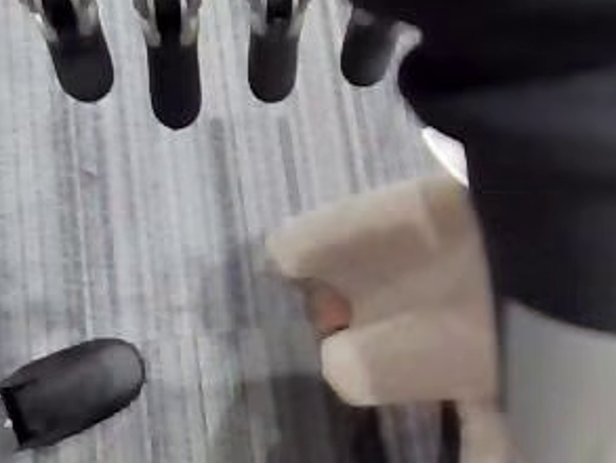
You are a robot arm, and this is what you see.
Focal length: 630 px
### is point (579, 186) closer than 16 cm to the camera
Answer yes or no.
Yes

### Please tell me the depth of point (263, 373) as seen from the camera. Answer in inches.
Around 24.5 in

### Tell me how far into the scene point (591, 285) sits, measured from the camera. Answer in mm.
Around 97 mm

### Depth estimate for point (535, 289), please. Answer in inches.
Around 4.1 in

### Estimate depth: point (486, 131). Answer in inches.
Around 3.3 in

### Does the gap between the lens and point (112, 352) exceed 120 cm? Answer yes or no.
No

